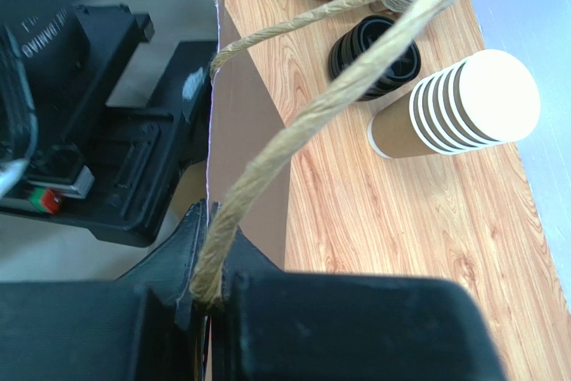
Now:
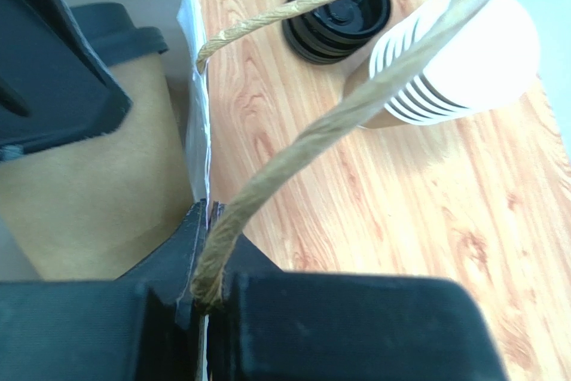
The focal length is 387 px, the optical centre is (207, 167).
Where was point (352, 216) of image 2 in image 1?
[374, 230]
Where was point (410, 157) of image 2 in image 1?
[419, 186]
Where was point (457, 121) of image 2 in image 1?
[455, 161]
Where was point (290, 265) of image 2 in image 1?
[321, 267]
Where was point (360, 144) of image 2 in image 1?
[382, 170]
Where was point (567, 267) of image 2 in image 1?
[533, 290]
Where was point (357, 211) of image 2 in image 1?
[378, 226]
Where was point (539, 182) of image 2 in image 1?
[513, 218]
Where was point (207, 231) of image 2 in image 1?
on the gripper
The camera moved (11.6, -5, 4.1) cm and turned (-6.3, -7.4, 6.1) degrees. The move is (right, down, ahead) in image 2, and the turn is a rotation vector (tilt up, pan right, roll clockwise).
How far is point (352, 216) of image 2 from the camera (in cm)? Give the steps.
Match in image 1: (374, 230)
Lens distortion: small
With the camera's turn undone = (374, 230) rotated by (6.3, 7.4, -6.1) degrees = (439, 168)
Disparity in x = 439 − 352 = 87 px
Pixels from centre = 439 − 207 = 232 px
Depth = (focal length × move right − pixels from centre × move ahead) / disparity = (387 × 11.6 − 232 × 4.1) / 87 = (4489.2 − 951.2) / 87 = 3538 / 87 = 40.7 cm
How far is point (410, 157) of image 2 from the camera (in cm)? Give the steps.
Match in image 1: (419, 186)
Lens distortion: small
With the camera's turn undone = (419, 186) rotated by (6.3, 7.4, -6.1) degrees = (489, 116)
Disparity in x = 489 − 410 = 79 px
Pixels from centre = 489 − 207 = 282 px
Depth = (focal length × move right − pixels from centre × move ahead) / disparity = (387 × 11.6 − 282 × 4.1) / 79 = (4489.2 − 1156.2) / 79 = 3333 / 79 = 42.2 cm
